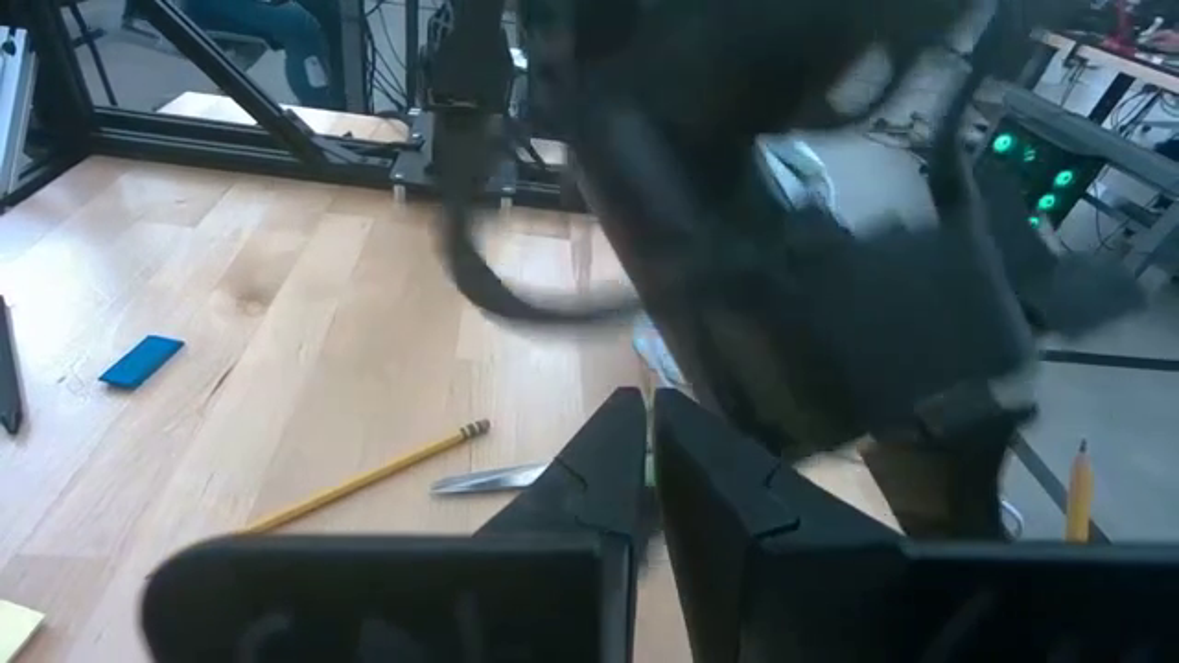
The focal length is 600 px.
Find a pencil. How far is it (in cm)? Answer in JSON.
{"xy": [472, 430], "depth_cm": 38.0}
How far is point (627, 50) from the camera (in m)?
0.152
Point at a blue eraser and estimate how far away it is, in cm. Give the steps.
Location: (140, 361)
Edge pixels: (113, 385), (168, 339)
Apparent span = √((168 - 113)² + (385 - 339)²) = 72 px
Real span ≈ 4.3 cm
Depth = focal length × real span / apparent span = 600 × 4.3 / 72 = 35.8 cm
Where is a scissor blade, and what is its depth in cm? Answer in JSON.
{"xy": [509, 477], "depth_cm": 35.8}
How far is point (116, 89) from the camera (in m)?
0.592
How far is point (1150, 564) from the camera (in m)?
0.034
